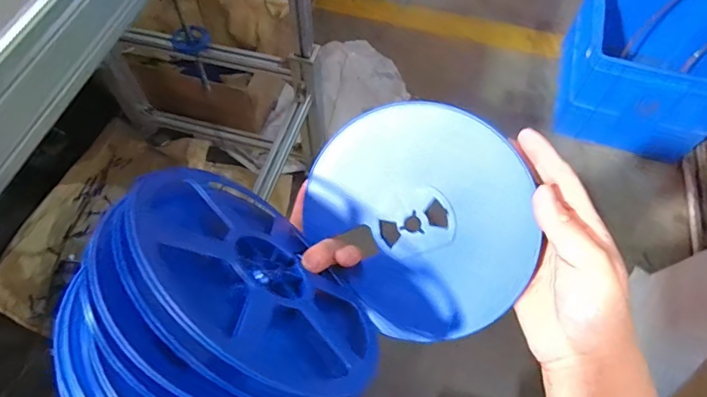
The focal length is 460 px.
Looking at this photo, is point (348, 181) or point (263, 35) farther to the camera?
point (263, 35)

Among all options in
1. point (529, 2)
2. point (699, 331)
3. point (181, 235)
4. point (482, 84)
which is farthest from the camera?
point (529, 2)

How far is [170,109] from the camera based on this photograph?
5.220 feet

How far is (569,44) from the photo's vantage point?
1845mm

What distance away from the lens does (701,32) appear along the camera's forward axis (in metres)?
1.783

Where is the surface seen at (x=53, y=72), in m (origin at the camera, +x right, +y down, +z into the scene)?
(-0.263, -0.110, 0.399)

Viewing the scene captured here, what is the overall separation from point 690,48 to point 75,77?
2.184m

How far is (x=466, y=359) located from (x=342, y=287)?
1124 mm

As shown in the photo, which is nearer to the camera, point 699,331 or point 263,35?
point 699,331

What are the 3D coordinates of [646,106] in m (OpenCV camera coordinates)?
(0.982, -0.307, 1.525)

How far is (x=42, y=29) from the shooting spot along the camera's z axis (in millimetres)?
379

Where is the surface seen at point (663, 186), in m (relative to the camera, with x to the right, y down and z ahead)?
(1.031, -0.041, 1.516)

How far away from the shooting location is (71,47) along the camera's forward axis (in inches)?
16.20

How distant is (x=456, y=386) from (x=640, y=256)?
30.86 inches

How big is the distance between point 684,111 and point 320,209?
1.612m

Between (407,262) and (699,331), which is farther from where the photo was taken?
(699,331)

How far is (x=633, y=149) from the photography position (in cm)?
170.2

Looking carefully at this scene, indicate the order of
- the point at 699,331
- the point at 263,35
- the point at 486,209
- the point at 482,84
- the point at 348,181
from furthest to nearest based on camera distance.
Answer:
the point at 482,84 > the point at 263,35 > the point at 699,331 > the point at 348,181 > the point at 486,209

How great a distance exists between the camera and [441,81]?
6.714ft

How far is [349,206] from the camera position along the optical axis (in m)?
0.351

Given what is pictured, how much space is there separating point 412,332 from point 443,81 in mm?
1849

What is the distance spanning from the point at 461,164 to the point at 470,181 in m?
0.013

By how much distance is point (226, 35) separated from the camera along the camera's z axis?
1.787m
